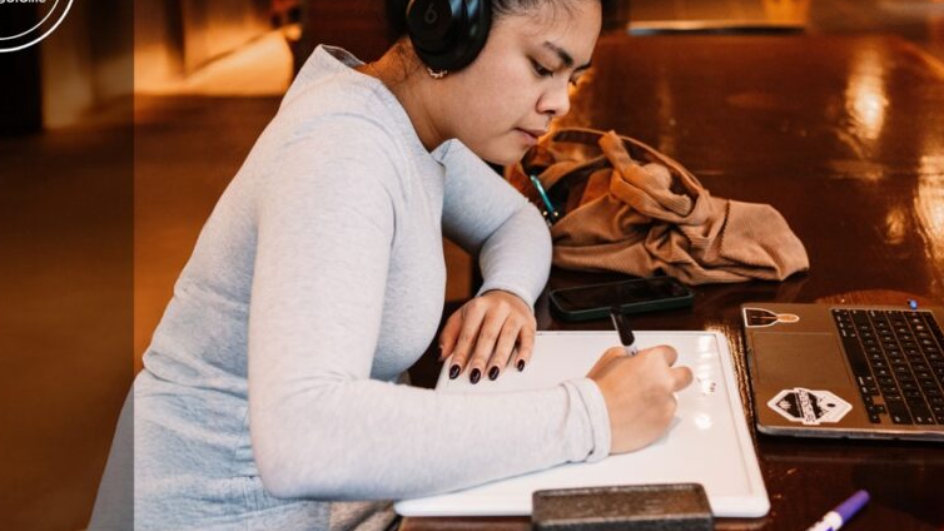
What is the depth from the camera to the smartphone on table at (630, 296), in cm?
156.3
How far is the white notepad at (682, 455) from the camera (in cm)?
108.6
